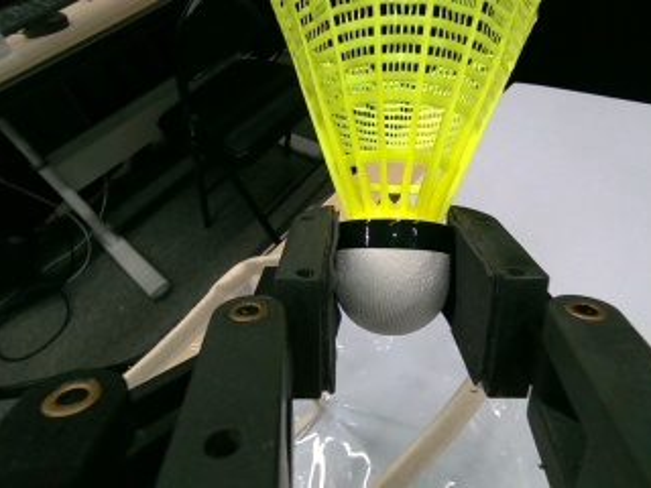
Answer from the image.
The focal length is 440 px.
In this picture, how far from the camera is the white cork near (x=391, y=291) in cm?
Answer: 9
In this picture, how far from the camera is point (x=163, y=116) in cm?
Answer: 127
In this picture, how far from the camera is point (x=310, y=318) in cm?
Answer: 7
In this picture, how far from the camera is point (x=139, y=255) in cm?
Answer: 160
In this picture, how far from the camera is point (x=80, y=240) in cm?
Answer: 171
